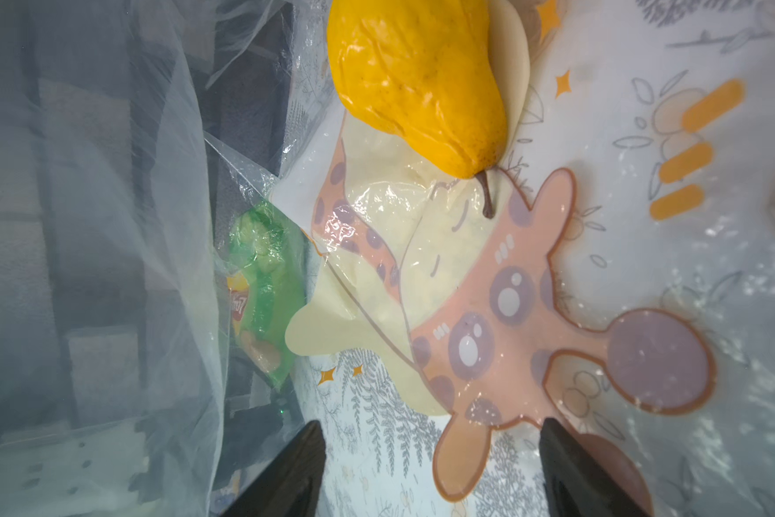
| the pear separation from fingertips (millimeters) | 119 |
